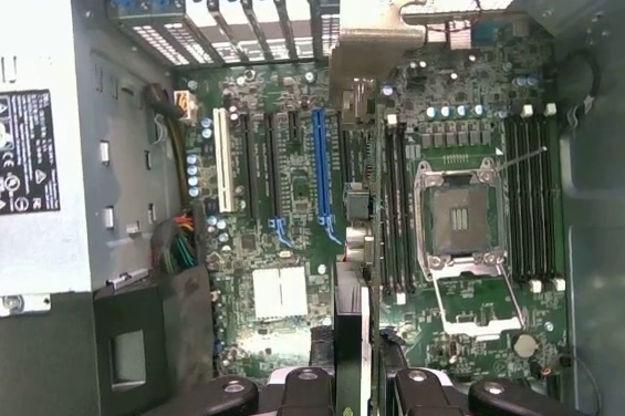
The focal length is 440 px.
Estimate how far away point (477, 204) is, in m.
0.375
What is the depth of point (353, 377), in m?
0.126
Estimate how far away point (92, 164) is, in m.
0.239
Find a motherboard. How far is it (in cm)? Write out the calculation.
Location: (469, 207)
Opposite edges: (206, 225), (559, 196)
Span in pixels = sqrt((559 - 206)^2 + (225 - 196)^2) = 354 px
True span ≈ 30.5 cm
Distance from the camera = focal length * true span / span in pixels = 440 * 30.5 / 354 = 37.9 cm
